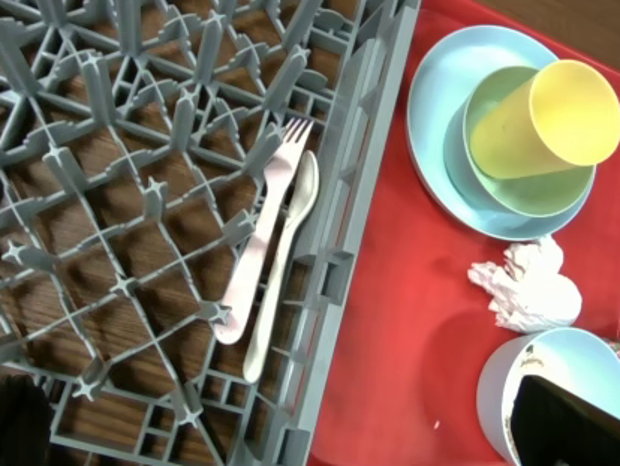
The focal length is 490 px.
- axial distance tip to the fork at <256, 243>: 21.0 centimeters.
- left/right shift for the plate at <430, 101>: Right 12.1 centimeters.
- the plate at <430, 101> along-axis offset from the gripper tips: 33.0 centimeters.
- the fork at <256, 243> left-right offset from the gripper axis: Left 1.6 centimeters.
- the bowl at <526, 185> offset from the fingertips along pointing direction: 29.4 centimeters.
- lateral move to align with the bowl at <526, 185>: Right 19.7 centimeters.
